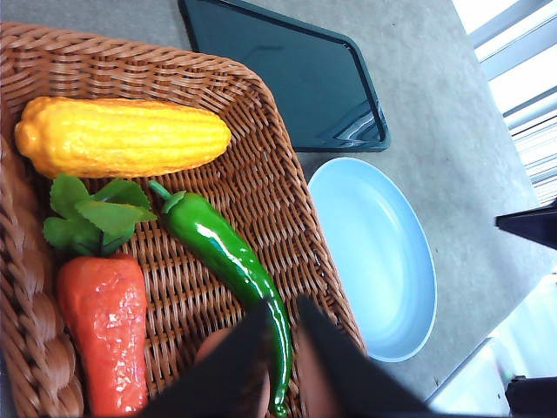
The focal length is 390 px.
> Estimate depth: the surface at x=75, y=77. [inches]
9.0
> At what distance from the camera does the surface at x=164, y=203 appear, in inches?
9.7
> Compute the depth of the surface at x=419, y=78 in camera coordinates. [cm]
67.7
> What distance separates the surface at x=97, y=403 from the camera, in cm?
18.8
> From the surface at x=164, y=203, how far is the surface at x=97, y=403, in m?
0.113
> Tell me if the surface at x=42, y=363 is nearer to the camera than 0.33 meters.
Yes
